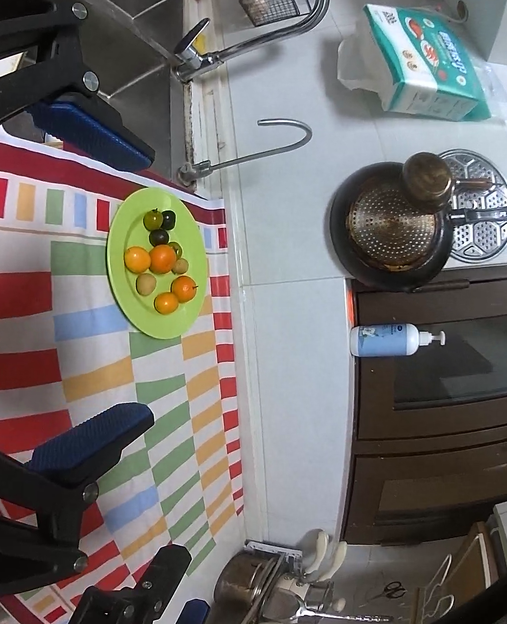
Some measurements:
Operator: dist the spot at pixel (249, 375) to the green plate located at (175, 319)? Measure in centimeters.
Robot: 23.7
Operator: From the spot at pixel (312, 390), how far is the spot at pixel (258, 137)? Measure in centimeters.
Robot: 53.3
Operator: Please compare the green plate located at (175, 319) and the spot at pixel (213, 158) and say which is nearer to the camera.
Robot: green plate located at (175, 319)
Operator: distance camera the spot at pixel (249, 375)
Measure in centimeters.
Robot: 60.2
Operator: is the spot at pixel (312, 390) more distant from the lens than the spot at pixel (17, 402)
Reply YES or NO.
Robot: YES
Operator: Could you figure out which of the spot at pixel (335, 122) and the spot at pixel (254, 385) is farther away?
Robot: spot at pixel (254, 385)
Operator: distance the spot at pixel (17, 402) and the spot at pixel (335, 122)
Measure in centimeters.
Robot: 65.9
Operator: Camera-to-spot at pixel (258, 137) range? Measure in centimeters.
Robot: 53.5
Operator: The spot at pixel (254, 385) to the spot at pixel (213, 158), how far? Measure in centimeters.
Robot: 49.4
